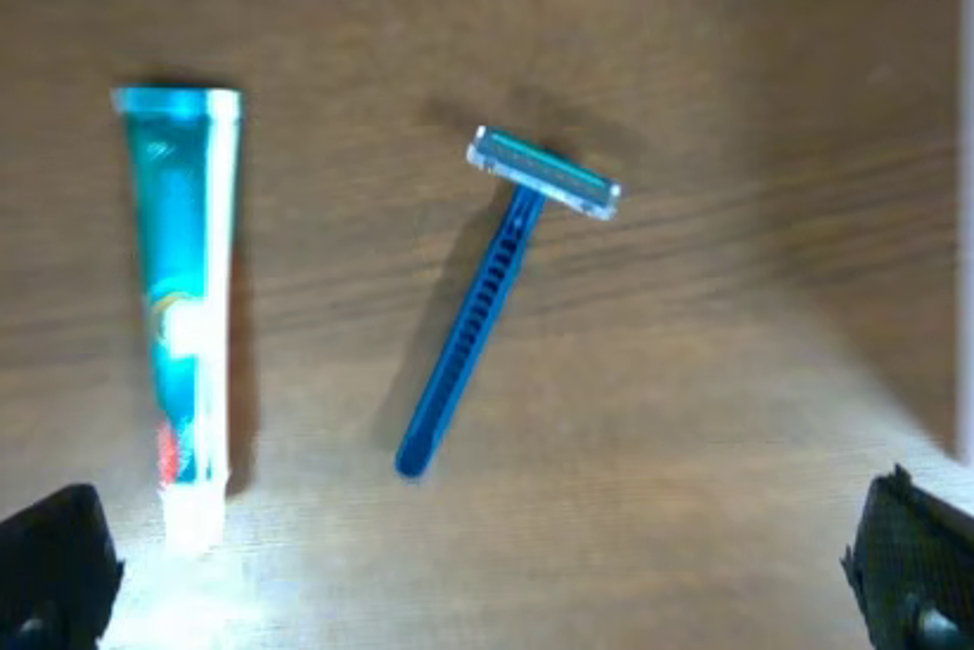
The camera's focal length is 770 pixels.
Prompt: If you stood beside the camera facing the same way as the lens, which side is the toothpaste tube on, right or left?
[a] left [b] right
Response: [a] left

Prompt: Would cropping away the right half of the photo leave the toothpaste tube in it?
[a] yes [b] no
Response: [a] yes

